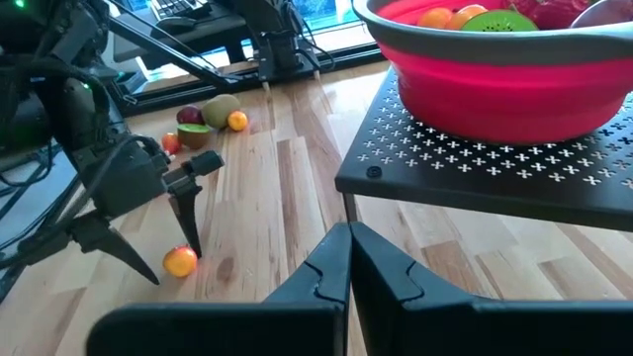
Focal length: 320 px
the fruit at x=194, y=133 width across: 0.047 m
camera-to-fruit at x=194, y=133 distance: 0.500 m
